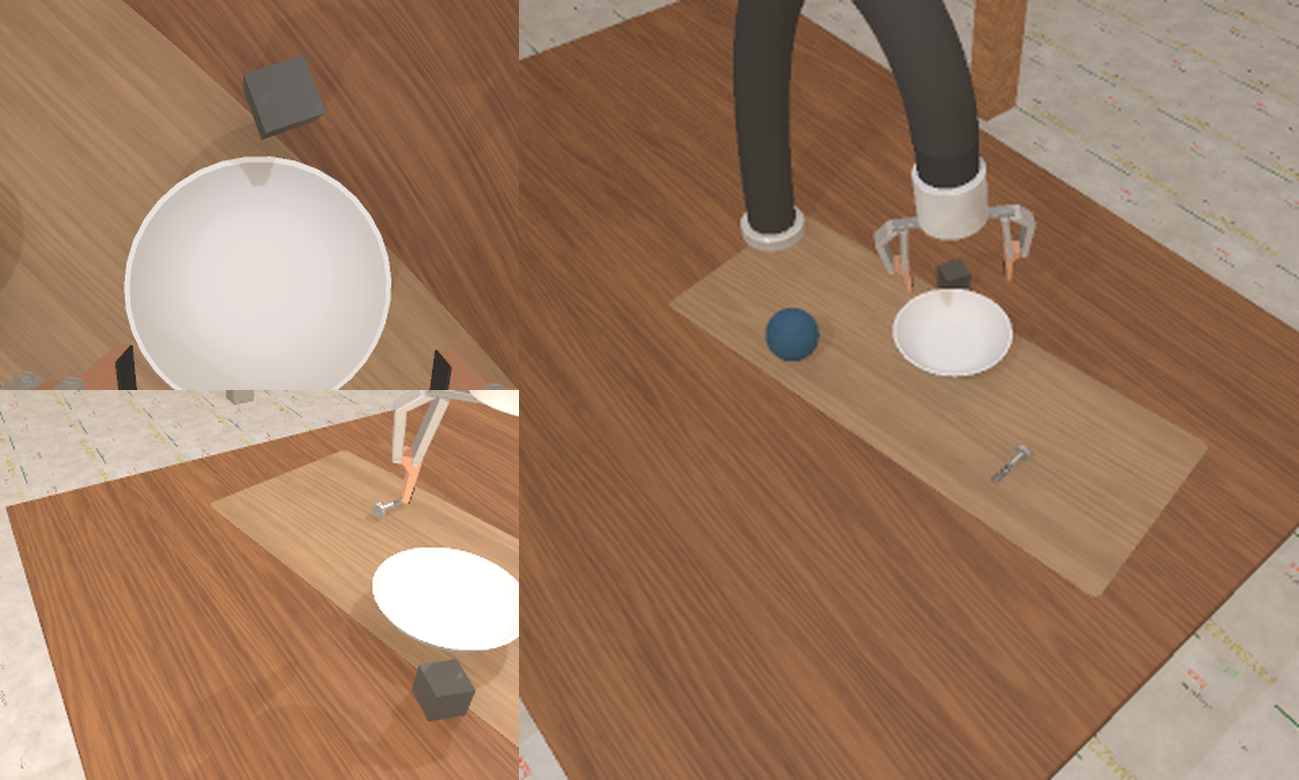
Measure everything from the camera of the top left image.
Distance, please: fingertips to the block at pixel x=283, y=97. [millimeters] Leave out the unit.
146
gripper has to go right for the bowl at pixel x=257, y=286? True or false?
false
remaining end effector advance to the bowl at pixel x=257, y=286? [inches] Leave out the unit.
5
